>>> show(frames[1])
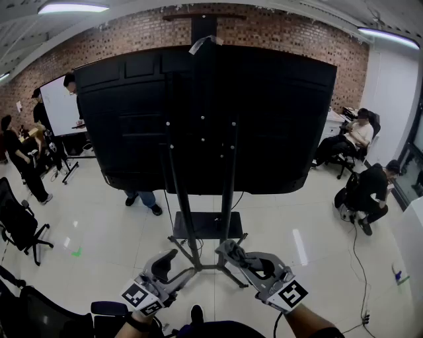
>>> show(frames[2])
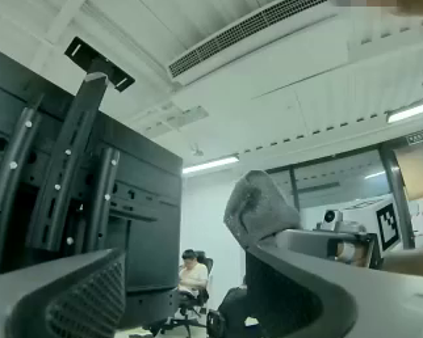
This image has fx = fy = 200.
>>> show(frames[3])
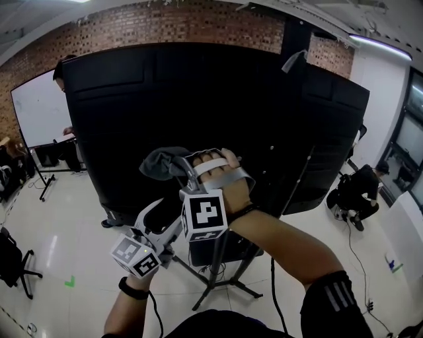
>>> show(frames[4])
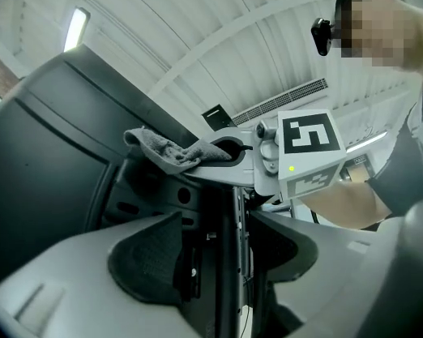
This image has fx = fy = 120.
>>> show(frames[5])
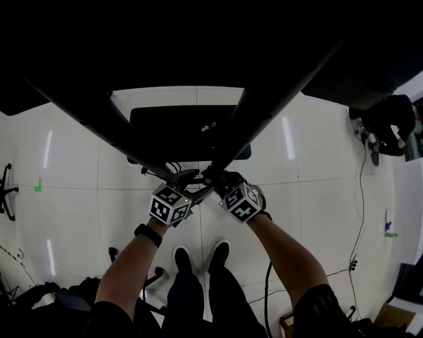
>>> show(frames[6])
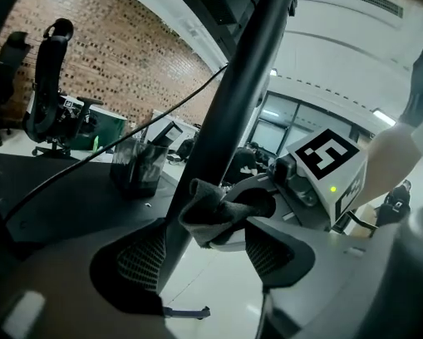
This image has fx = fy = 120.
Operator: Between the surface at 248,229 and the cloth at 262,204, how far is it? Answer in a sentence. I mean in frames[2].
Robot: A straight line from the cloth at 262,204 to the surface at 248,229 would be 0.03 m long.
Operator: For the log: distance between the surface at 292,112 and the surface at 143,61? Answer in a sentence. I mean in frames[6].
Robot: A straight line from the surface at 292,112 to the surface at 143,61 would be 3.76 m long.
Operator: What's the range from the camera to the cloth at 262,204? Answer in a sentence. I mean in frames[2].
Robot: The camera sees the cloth at 262,204 at a depth of 0.21 m.
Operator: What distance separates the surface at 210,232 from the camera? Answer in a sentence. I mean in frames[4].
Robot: The surface at 210,232 is at a depth of 0.26 m.
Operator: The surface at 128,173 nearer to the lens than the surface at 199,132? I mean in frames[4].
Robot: Yes
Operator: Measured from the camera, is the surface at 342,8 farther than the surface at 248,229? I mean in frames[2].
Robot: Yes
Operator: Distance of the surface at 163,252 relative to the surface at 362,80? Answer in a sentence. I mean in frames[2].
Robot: The estimated distance from the surface at 163,252 to the surface at 362,80 is 2.80 m.
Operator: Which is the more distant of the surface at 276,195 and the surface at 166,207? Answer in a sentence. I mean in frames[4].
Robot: For the surface at 276,195 versus the surface at 166,207, the deeper object is the surface at 166,207.
